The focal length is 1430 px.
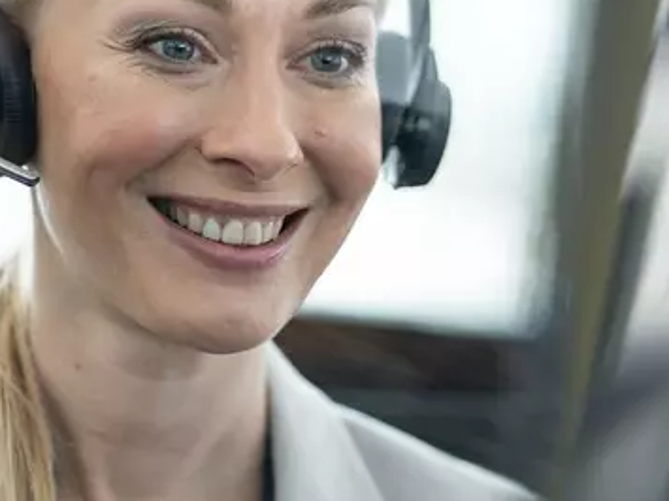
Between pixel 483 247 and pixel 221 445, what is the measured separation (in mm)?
197

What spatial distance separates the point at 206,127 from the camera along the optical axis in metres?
0.77

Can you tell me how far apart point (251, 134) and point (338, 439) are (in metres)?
0.20

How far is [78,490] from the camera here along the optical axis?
2.74 ft

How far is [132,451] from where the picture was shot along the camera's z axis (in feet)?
2.78

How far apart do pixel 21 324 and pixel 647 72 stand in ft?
1.30

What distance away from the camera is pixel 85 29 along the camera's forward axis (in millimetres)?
789

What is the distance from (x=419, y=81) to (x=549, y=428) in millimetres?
219

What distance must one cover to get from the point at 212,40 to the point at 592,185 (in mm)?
247

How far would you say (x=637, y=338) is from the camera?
2.82ft

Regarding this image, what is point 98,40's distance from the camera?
2.59 ft

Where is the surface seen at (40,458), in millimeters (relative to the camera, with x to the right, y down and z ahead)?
(-165, 117, 821)

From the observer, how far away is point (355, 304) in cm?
82

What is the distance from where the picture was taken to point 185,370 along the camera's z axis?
2.74 feet

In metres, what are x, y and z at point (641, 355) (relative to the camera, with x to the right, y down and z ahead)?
(0.19, 0.06, 0.86)

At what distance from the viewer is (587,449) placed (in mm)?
854

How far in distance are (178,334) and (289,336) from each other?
63 millimetres

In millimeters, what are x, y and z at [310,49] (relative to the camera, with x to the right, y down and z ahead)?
(-13, -111, 788)
